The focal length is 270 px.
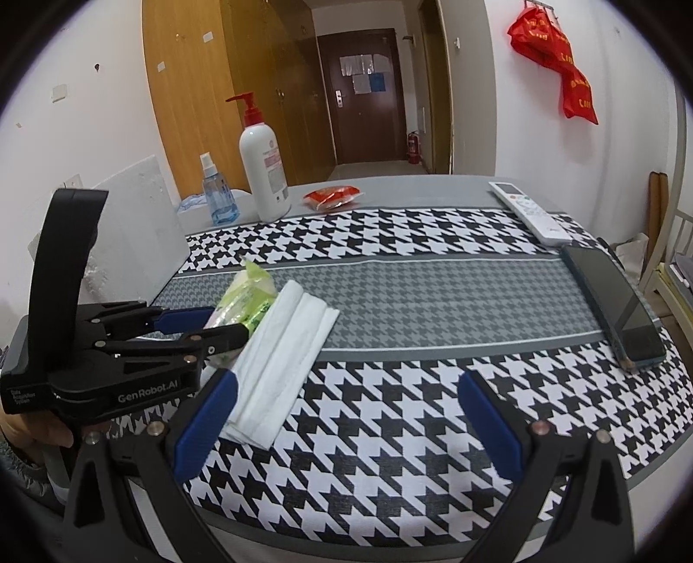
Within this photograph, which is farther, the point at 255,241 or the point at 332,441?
the point at 255,241

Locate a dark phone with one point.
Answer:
[615,308]

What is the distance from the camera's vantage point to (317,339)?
0.185 meters

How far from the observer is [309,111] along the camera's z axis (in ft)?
7.402

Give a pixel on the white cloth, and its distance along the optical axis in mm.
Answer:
(281, 354), 167 mm

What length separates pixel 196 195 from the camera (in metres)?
1.380

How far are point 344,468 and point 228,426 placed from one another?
0.073m

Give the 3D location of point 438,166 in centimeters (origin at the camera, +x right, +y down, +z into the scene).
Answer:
(95.5, -133.2, 242.0)

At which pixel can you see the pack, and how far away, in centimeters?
[247,297], 19.6 centimeters

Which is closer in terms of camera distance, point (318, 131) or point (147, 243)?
point (147, 243)

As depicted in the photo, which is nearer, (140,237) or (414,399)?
(414,399)

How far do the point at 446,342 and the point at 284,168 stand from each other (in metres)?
1.915

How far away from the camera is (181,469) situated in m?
0.054

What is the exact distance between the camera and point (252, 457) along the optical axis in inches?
5.01

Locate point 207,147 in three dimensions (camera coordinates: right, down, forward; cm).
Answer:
(-79.9, -84.6, 119.7)

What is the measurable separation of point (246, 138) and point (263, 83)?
1560 mm

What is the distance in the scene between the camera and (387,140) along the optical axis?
3.241 m

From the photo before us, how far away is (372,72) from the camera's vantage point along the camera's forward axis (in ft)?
8.492

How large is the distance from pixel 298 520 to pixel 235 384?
8.0 cm

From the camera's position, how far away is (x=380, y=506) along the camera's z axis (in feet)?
0.329

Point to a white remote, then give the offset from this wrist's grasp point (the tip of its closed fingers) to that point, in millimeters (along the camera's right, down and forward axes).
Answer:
(528, 211), offset (231, -143, 140)
